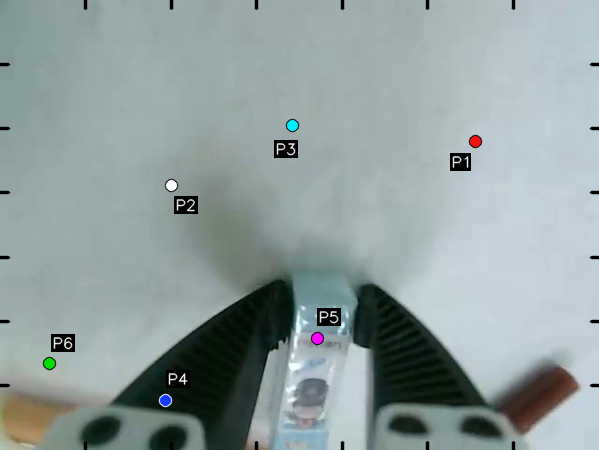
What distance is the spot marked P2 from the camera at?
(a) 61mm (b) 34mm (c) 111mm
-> (c) 111mm
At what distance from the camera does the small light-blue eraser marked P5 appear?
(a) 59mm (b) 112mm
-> (b) 112mm
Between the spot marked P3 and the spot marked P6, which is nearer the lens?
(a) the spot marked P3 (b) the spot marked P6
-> (a) the spot marked P3
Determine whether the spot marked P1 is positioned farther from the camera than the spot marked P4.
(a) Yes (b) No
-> (a) Yes
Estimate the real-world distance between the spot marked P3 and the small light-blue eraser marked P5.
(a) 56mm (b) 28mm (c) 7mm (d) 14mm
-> (a) 56mm
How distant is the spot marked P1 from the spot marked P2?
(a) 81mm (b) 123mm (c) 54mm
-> (a) 81mm
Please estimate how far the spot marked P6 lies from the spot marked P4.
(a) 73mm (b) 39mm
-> (a) 73mm
